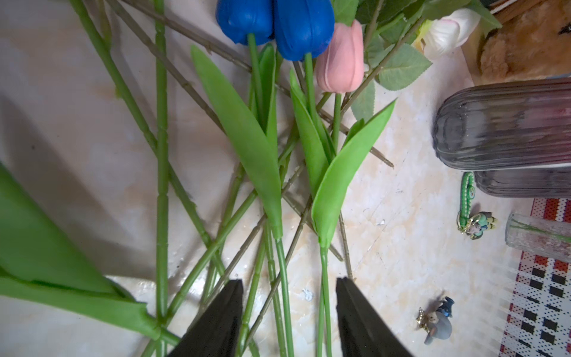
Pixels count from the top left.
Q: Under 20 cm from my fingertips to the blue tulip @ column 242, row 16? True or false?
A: True
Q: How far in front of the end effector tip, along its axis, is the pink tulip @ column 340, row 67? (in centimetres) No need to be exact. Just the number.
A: 9
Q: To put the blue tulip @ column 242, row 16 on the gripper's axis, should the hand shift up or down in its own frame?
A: up
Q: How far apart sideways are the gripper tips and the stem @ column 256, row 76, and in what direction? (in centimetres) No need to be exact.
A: left 2
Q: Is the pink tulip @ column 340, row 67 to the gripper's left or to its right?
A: right
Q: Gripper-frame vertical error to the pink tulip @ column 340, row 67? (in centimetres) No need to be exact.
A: up 9
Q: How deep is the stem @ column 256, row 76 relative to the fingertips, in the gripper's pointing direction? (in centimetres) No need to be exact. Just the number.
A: 7
